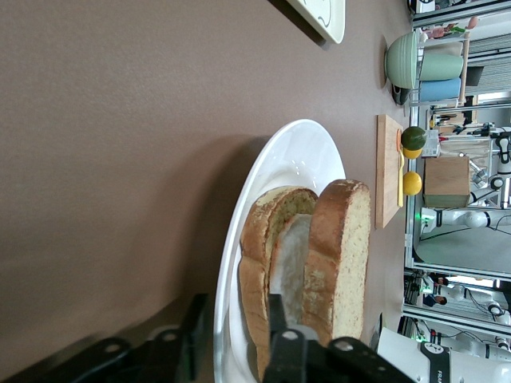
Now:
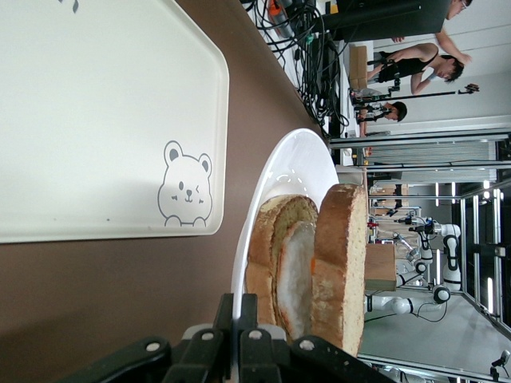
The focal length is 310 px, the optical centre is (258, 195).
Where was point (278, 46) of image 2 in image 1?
out of view
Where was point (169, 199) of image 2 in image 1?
out of view
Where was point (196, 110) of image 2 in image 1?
out of view
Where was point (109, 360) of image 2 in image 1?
on the gripper
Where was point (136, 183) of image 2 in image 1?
out of view
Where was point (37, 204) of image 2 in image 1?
out of view
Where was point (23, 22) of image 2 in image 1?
out of view
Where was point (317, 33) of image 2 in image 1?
out of view
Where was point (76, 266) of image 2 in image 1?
out of view
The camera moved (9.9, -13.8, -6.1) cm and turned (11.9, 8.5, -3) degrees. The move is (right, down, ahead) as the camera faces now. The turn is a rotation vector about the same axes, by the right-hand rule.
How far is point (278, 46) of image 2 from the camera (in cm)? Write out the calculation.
Match in image 1: out of view, so can't triangulate
Depth by eye ≈ 71.3 cm
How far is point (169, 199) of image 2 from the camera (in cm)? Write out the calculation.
Match in image 1: out of view, so can't triangulate
Depth by eye ≈ 35.3 cm
